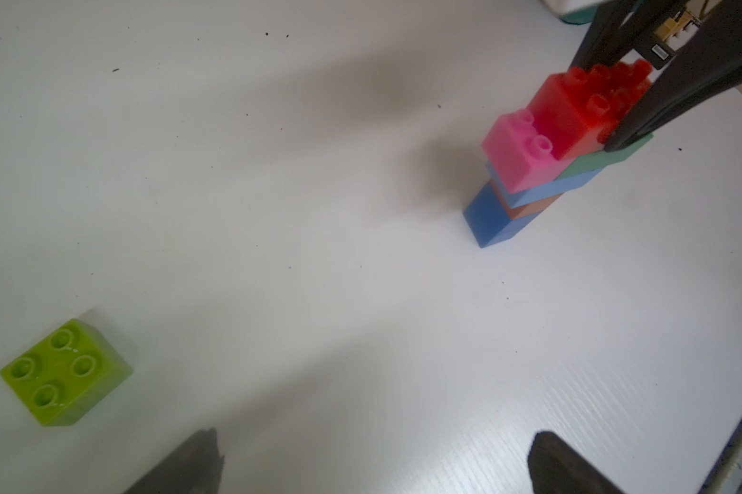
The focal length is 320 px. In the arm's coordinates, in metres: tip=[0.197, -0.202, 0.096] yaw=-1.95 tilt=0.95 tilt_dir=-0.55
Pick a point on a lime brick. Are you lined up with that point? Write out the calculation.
Lime brick: pixel (71, 368)
Spot straight below the gripper: (339, 442)
Gap right in the image ≈ -0.124 m
Gap up in the image ≈ 0.028 m
Image right, in the arm's axes = (cos(yaw), sin(yaw)) = (cos(-1.95), sin(-1.95)) = (-0.370, -0.929)
Image up, in the arm's axes = (-sin(yaw), cos(yaw)) = (0.929, -0.370)
Move = gap right · image right + gap up · image up = -0.124 · (-0.370, -0.929) + 0.028 · (0.929, -0.370) = (0.072, 0.105) m
Goal = tip + move = (0.197, -0.202) + (0.072, 0.105) = (0.269, -0.097) m
Distance to move = √(0.072² + 0.105²) = 0.127 m
Lined up (within 0.02 m)? 0.127 ≥ 0.02, so no
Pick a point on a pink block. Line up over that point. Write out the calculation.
Pink block: pixel (517, 148)
Spot straight below the gripper: (339, 442)
Gap right in the image ≈ 0.073 m
Gap up in the image ≈ 0.125 m
Image right, in the arm's axes = (cos(yaw), sin(yaw)) = (cos(-1.95), sin(-1.95)) = (-0.370, -0.929)
Image up, in the arm's axes = (-sin(yaw), cos(yaw)) = (0.929, -0.370)
Move = gap right · image right + gap up · image up = 0.073 · (-0.370, -0.929) + 0.125 · (0.929, -0.370) = (0.089, -0.114) m
Goal = tip + move = (0.197, -0.202) + (0.089, -0.114) = (0.286, -0.316) m
Distance to move = √(0.089² + (-0.114)²) = 0.145 m
Lined up before the move (within 0.02 m)? 0.145 ≥ 0.02, so no
